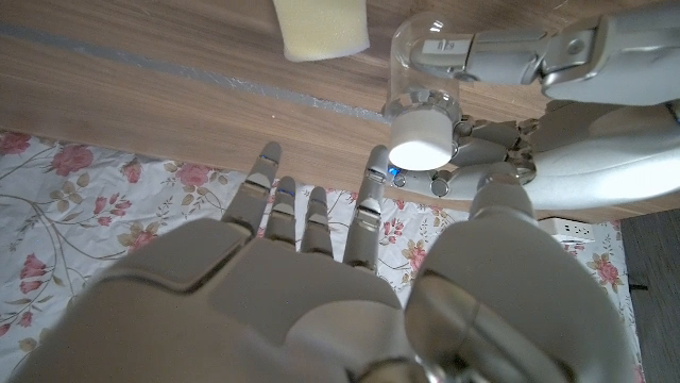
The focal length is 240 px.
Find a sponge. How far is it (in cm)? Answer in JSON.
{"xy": [324, 30], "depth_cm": 19.6}
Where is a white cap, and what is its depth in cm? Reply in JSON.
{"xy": [421, 132], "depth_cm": 14.7}
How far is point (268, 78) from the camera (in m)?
0.277
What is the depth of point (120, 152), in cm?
47.1
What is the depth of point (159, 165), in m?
0.489
